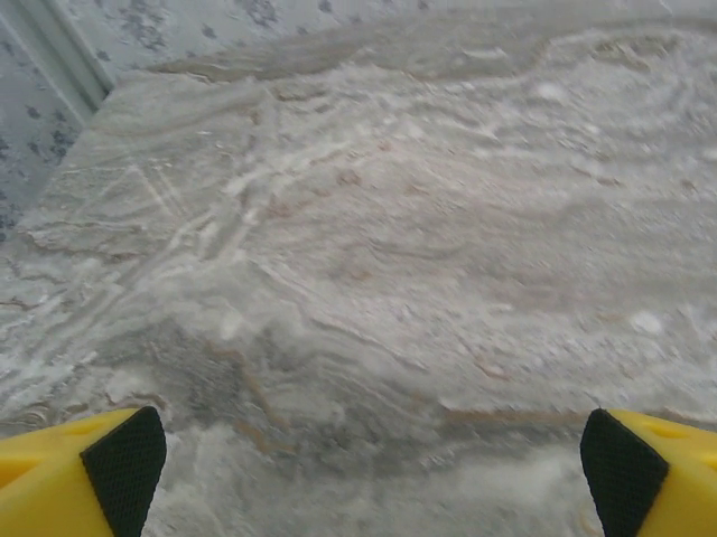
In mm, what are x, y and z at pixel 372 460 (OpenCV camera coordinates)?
(3, 69, 158)

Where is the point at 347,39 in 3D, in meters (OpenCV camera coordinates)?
(-0.014, -0.200, 0.381)

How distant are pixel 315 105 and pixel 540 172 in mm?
171

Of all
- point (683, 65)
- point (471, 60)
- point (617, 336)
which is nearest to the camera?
point (617, 336)

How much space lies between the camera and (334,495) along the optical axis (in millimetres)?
153

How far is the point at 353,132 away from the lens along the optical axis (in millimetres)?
290

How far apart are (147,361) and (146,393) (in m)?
0.017

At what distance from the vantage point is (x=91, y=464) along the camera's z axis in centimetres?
7.1

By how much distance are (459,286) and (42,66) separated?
420 mm

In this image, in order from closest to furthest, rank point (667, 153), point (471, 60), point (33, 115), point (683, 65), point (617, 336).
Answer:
point (617, 336) → point (667, 153) → point (683, 65) → point (471, 60) → point (33, 115)

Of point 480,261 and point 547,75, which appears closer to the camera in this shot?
point 480,261

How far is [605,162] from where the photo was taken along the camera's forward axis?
8.95 inches

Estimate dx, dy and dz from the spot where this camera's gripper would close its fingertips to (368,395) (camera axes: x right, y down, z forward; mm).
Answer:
(0, 15, 80)

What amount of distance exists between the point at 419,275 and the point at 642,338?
9.2cm

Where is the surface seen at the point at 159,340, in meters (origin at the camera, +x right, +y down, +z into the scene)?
(-0.099, 0.035, 0.212)

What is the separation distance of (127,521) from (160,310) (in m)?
0.157

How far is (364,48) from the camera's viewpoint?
0.365 m

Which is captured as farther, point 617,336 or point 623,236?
point 623,236

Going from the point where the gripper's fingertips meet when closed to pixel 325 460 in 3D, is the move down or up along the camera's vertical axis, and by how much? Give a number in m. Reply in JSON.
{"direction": "down", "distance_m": 0.035}

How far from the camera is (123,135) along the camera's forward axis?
0.353m

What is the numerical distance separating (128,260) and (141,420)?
19.5 cm

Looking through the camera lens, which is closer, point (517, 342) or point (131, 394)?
point (517, 342)

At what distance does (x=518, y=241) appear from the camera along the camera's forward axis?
0.207 metres

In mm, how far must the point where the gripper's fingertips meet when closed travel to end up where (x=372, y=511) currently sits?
72

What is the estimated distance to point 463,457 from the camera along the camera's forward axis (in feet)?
0.500

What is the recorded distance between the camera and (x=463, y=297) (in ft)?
0.634

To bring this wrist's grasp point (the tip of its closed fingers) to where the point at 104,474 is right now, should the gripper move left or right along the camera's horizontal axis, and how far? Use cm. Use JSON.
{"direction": "left", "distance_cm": 4.6}
